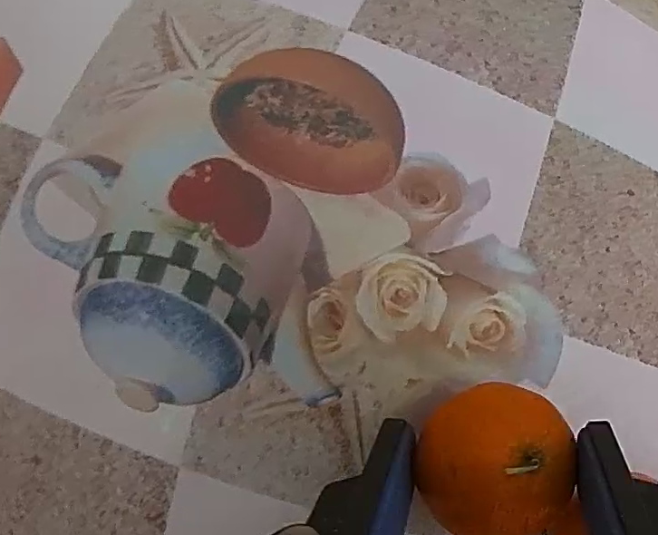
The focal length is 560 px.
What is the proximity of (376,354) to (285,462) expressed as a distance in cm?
3.4

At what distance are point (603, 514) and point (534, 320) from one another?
0.066m

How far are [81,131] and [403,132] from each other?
0.088m

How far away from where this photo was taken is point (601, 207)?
14.8cm

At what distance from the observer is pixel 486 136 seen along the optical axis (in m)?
0.149

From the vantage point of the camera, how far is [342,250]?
0.453ft

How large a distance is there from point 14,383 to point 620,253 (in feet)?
0.555

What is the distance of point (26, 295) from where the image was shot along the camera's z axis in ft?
0.413

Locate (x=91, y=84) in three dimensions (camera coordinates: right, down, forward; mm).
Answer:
(-68, -49, 139)

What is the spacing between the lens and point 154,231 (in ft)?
0.438

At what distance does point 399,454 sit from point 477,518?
0.021 m

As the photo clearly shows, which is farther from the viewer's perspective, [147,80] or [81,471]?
[147,80]

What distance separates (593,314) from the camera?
0.464ft

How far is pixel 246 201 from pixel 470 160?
0.061 meters

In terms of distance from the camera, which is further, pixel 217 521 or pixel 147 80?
pixel 147 80

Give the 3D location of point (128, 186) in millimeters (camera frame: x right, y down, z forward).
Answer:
(-52, -20, 135)

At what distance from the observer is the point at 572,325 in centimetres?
14.0

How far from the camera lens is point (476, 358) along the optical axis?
13.6 centimetres

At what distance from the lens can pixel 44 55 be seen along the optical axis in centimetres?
13.9

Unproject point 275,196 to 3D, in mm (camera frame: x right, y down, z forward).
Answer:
(-14, -18, 139)
